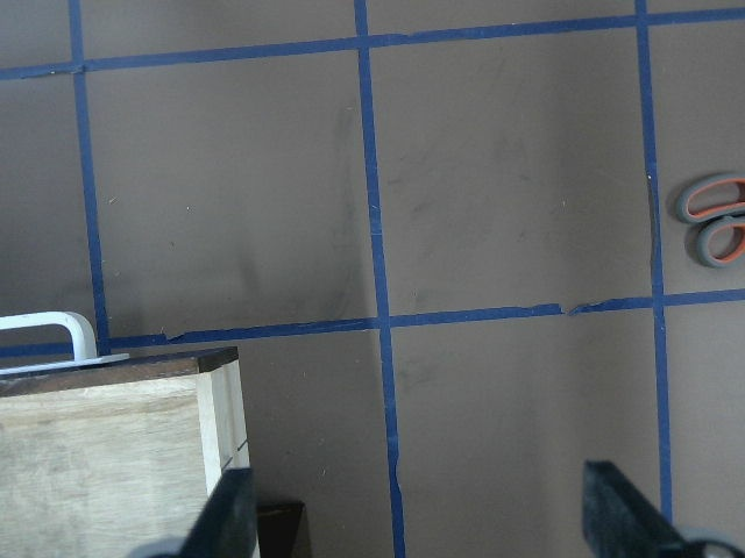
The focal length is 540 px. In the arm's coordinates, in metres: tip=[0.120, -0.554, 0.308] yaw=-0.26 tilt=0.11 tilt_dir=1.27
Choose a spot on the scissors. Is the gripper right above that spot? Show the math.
Scissors: at (725, 215)
Where the gripper would land: (391, 351)
Offset right in the image: about 0.287 m
Offset up in the image: about 0.109 m
Image right, in the arm's axes = (cos(yaw), sin(yaw)) = (cos(-0.26), sin(-0.26)) = (0.966, -0.257)
Image up, in the arm's axes = (-sin(yaw), cos(yaw)) = (0.257, 0.966)
Move = offset right * image right + offset up * image up = 0.287 * (0.966, -0.257) + 0.109 * (0.257, 0.966) = (0.305, 0.032) m
Goal = tip + move = (0.120, -0.554) + (0.305, 0.032) = (0.425, -0.522) m
Length of the move = sqrt(0.305^2 + 0.032^2) = 0.307 m
Lined up (within 0.02 m)? 0.307 >= 0.02, so no
